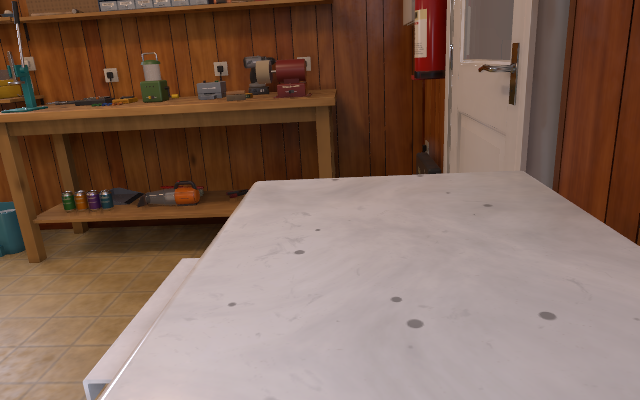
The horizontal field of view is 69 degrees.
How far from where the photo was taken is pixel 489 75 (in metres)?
1.38

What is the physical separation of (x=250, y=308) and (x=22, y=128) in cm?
266.2

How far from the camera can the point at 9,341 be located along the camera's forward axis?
1.97 meters

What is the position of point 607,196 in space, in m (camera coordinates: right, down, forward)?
(0.546, -0.007, 0.882)

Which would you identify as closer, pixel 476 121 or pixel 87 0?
pixel 476 121

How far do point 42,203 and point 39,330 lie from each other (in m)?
1.56

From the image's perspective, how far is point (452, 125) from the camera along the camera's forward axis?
189.1 centimetres

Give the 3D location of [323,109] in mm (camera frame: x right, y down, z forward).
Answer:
(18, -469, 2406)

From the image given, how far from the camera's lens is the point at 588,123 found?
94.2cm

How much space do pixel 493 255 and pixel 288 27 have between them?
262.3 cm

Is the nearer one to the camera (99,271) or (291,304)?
(291,304)

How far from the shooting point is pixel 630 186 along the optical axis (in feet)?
2.65

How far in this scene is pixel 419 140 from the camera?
301.9cm

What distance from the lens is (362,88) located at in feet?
9.65

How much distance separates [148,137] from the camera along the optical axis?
122.47 inches

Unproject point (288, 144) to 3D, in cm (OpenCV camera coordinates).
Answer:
(-20.8, -36.7, 307.4)

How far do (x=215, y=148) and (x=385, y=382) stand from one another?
2.92 meters

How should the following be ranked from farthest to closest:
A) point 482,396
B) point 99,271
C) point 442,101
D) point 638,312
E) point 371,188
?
point 99,271 > point 442,101 > point 371,188 > point 638,312 > point 482,396

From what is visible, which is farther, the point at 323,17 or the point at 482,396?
the point at 323,17

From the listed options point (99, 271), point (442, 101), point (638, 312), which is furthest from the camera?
point (99, 271)

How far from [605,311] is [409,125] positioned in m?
2.68

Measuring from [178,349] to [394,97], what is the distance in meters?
2.74

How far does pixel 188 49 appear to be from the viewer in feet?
9.61
